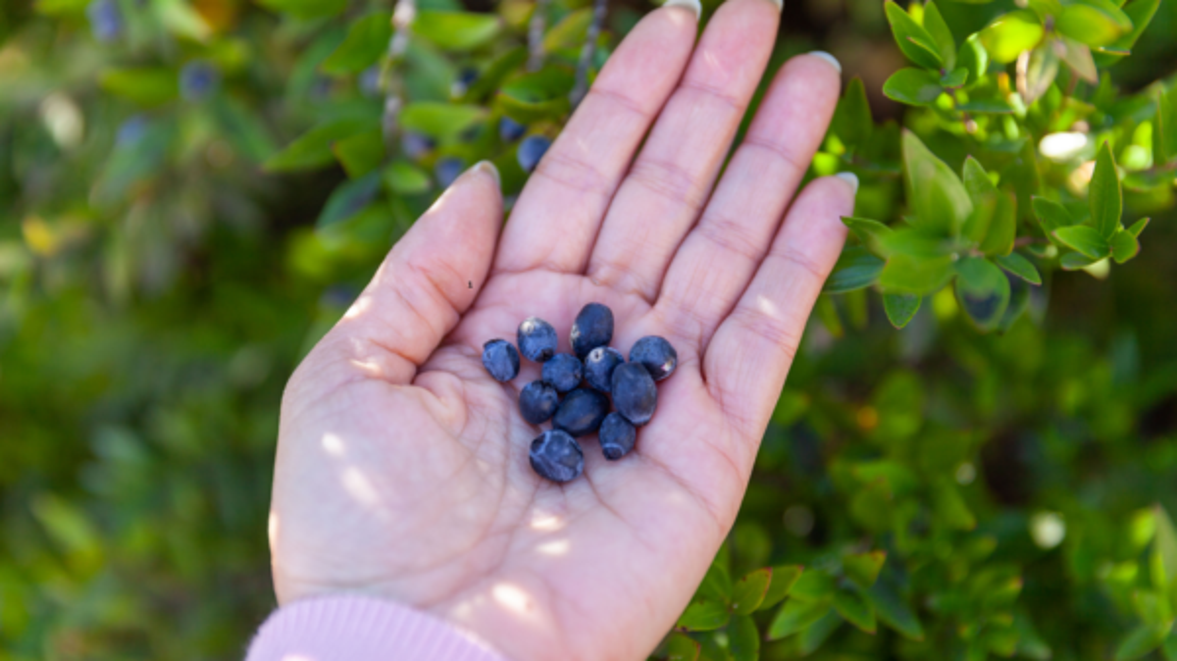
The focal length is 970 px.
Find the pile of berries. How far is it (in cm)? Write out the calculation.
Pixel: (577, 397)
Endpoints: (495, 379), (673, 371)
Size in the image = √((673 − 495)² + (379 − 371)²) = 178 px
Physical size ≈ 5.1 cm
Distance = focal length × physical size / size in the image = 970 × 5.1 / 178 = 27.8 cm
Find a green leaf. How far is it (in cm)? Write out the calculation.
Pixel: (932, 189)
Endpoints: (905, 132), (956, 234)
Size in the image = √((956 − 905)² + (234 − 132)²) = 114 px
Physical size ≈ 2.5 cm
Distance = focal length × physical size / size in the image = 970 × 2.5 / 114 = 21.3 cm
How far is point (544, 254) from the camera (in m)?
0.30
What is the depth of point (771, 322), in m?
0.28
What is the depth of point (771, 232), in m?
0.30
